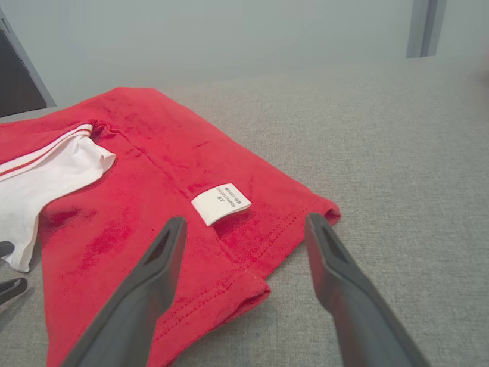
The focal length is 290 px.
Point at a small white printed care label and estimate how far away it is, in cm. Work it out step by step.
Pixel: (221, 201)
Opposite edges: (198, 212), (240, 192)
Span in the image = √((240 − 198)² + (212 − 192)²) = 47 px
Physical span ≈ 2.9 cm
Depth = focal length × physical span / span in the image = 290 × 2.9 / 47 = 17.9 cm
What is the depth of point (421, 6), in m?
0.585
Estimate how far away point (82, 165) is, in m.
0.242
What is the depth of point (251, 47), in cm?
68.4
